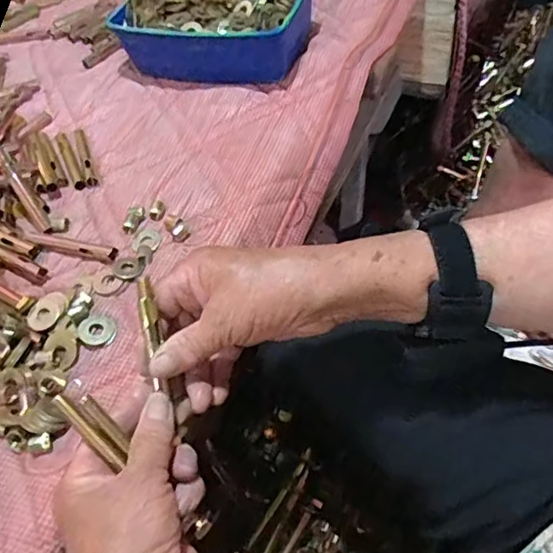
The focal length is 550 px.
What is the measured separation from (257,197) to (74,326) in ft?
0.600

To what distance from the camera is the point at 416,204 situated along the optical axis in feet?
3.624

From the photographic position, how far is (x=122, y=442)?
0.321 m

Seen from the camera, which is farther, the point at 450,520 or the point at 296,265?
the point at 450,520

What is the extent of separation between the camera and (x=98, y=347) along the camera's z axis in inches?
15.81

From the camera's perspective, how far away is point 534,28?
0.990 meters

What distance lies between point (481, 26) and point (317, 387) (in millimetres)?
1027

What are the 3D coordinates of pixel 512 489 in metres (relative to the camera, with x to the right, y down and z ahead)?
(0.156, 0.140, 0.364)

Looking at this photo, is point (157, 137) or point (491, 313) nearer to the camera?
point (491, 313)

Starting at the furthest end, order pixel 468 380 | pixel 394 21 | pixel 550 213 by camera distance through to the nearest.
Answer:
pixel 394 21 > pixel 468 380 > pixel 550 213

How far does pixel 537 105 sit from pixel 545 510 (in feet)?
1.655

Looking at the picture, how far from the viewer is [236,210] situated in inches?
18.47

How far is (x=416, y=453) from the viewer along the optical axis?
1.285ft

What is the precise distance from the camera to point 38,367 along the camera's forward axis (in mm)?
386

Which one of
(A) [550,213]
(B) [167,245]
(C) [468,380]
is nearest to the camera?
(A) [550,213]

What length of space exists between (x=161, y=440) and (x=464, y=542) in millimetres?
234

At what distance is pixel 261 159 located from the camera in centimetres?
49.8

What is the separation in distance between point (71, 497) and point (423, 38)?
2.352ft

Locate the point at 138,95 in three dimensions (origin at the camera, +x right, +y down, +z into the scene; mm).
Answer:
(-150, -198, 594)

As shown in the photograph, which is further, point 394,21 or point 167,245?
point 394,21

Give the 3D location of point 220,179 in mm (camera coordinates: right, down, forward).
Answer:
(-50, -88, 495)

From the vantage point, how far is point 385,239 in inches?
12.58

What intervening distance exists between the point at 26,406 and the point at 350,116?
15.27 inches
